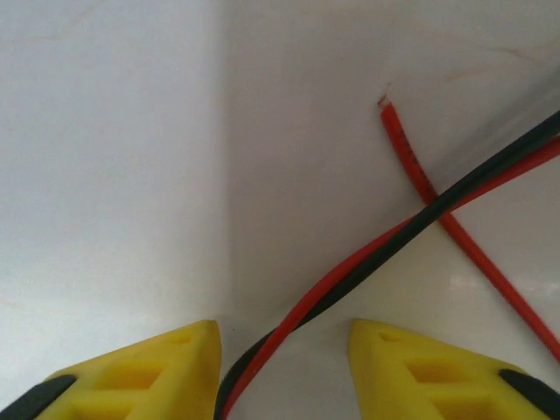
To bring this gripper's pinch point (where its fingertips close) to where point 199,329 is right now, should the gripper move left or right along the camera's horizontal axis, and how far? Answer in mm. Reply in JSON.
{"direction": "left", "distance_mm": 21}

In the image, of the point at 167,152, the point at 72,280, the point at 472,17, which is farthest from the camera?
the point at 72,280

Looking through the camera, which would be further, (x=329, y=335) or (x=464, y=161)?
(x=329, y=335)

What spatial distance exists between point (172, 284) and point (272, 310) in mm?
29

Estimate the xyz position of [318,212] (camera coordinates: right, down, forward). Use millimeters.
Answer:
(9, 1, 81)

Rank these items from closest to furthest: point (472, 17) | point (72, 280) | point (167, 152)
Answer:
point (472, 17), point (167, 152), point (72, 280)

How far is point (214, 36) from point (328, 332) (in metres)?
0.078

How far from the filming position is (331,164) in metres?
0.077

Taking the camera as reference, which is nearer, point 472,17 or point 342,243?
point 472,17

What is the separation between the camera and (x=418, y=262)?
82 mm

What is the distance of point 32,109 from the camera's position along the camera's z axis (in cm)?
8.5

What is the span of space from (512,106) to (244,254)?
67 millimetres

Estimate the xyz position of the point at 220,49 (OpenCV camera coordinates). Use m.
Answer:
(-0.013, -0.034, 0.072)

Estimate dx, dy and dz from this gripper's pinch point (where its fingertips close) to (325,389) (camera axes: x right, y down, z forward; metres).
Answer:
(0.012, 0.018, 0.008)

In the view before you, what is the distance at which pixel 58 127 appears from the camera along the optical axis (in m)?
0.085

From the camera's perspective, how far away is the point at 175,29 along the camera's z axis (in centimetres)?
7.2

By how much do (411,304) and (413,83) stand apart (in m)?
0.052

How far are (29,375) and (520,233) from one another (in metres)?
0.161

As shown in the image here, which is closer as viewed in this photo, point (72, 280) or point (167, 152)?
point (167, 152)

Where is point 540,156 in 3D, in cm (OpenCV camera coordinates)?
(5.1, -1.1, 6.7)

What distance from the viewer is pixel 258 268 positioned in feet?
0.295

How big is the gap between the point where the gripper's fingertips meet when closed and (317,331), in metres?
0.009

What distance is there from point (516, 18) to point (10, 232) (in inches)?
5.31

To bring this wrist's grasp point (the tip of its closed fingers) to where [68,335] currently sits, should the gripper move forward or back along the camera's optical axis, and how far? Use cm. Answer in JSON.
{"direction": "forward", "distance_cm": 1.9}

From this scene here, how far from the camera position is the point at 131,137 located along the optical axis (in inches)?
3.26

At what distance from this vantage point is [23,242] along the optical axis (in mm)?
101

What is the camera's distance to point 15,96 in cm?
8.4
